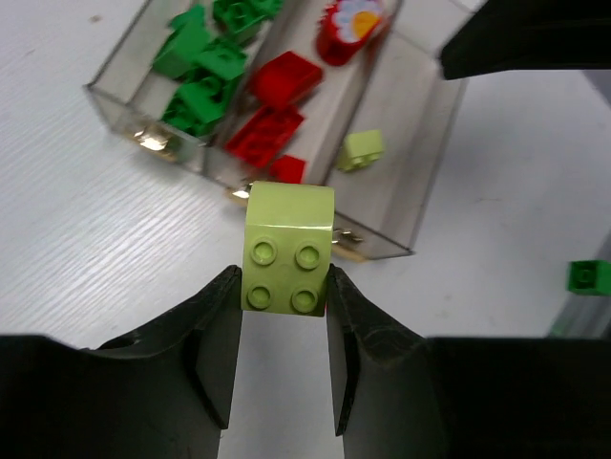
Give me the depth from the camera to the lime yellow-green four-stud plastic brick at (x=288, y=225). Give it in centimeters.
13.8 cm
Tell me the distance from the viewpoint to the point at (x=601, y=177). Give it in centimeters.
42.3 cm
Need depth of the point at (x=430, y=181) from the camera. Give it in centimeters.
28.5 cm
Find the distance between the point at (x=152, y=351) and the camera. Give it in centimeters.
6.6 cm
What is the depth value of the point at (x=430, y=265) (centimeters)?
34.4 cm
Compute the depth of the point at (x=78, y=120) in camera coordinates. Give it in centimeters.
27.7 cm
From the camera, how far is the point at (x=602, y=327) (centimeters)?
39.1 cm
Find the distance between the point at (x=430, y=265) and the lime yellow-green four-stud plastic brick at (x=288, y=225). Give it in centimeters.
24.3 cm
